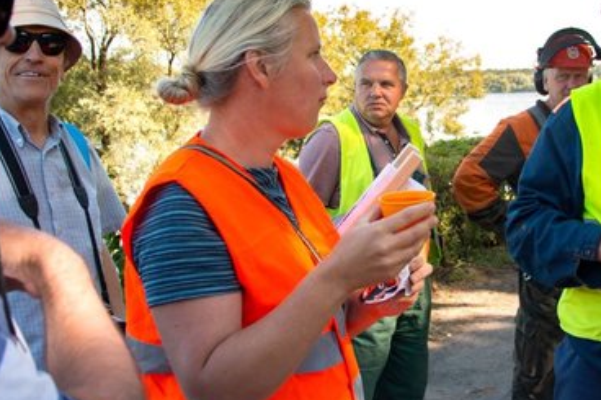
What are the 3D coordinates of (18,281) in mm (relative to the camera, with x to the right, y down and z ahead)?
(-446, 129, 1111)

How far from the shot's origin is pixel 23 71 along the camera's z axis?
3298mm

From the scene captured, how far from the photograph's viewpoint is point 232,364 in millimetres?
1461

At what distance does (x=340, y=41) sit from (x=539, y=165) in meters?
28.2

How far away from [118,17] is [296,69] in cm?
2846

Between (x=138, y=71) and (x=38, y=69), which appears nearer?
(x=38, y=69)

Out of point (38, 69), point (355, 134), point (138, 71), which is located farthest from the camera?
point (138, 71)

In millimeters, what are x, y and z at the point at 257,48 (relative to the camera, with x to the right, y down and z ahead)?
(-118, -425, 1843)

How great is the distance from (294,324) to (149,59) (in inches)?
1122

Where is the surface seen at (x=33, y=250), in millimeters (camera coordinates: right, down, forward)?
(-423, 79, 1107)

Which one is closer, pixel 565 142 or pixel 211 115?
pixel 211 115

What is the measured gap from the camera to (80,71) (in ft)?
91.5

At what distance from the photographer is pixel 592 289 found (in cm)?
235

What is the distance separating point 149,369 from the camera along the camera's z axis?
1763 mm

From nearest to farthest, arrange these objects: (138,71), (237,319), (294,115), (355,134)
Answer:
(237,319) < (294,115) < (355,134) < (138,71)

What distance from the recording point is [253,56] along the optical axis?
72.6 inches

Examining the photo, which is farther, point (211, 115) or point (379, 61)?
point (379, 61)

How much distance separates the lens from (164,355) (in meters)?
1.73

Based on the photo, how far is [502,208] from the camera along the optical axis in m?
4.25

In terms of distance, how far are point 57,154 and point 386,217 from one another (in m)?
2.22

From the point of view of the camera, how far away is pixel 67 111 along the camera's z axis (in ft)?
88.7

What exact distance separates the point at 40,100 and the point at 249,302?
2.12 m

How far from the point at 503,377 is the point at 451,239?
12.0 ft
